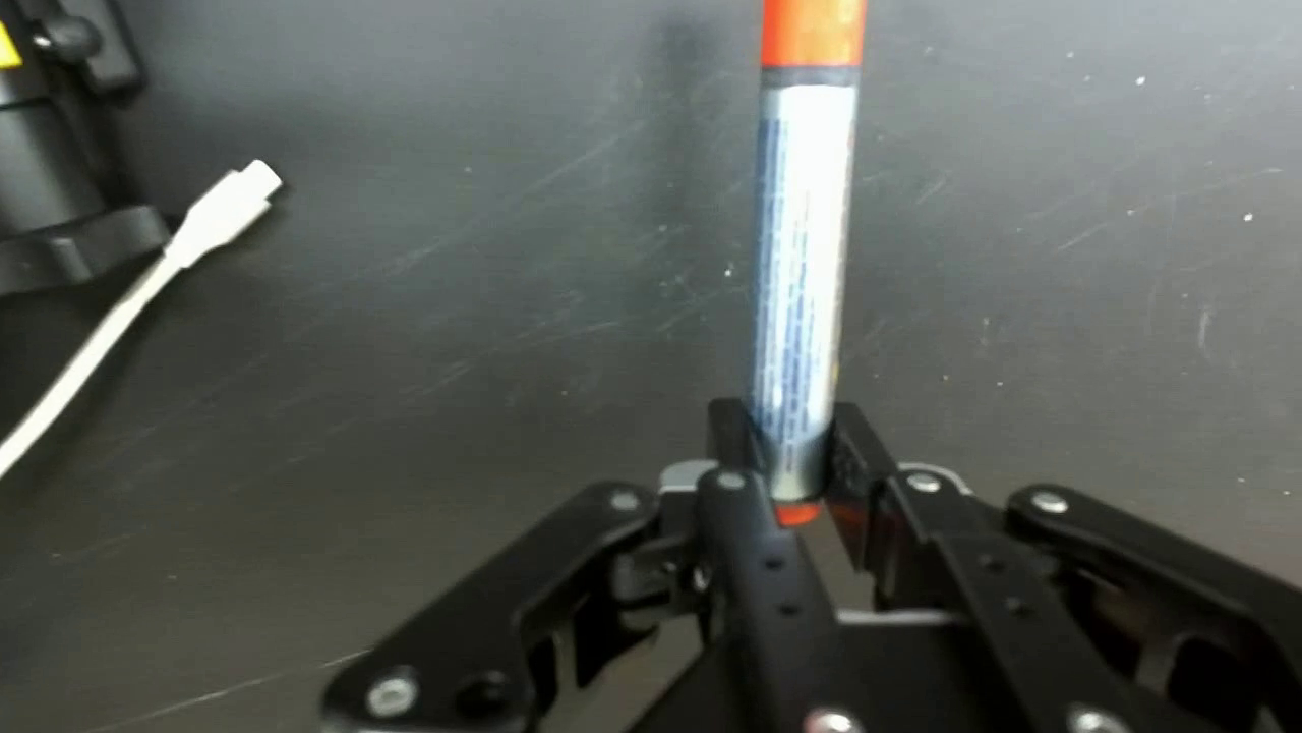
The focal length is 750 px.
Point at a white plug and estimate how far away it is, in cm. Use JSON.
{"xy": [224, 210], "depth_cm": 19.3}
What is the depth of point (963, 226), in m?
0.213
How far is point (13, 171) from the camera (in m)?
0.160
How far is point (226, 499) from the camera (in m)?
0.232
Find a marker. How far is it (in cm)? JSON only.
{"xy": [803, 276], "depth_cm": 15.0}
